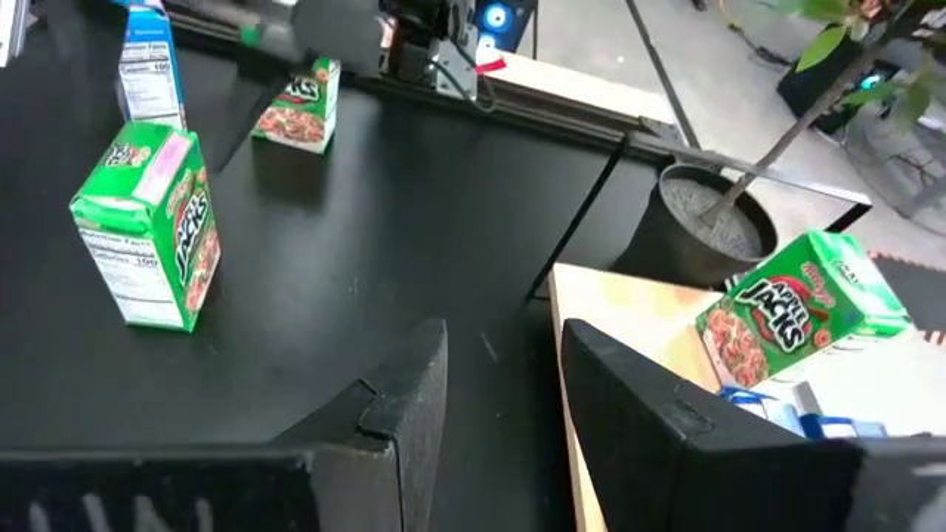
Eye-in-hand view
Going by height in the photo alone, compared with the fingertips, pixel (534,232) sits higher.
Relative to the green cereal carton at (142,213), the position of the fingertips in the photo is lower.
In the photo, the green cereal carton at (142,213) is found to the left of the gripper.
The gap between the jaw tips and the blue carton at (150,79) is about 16.7 inches.
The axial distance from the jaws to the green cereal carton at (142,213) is 5.7 inches.
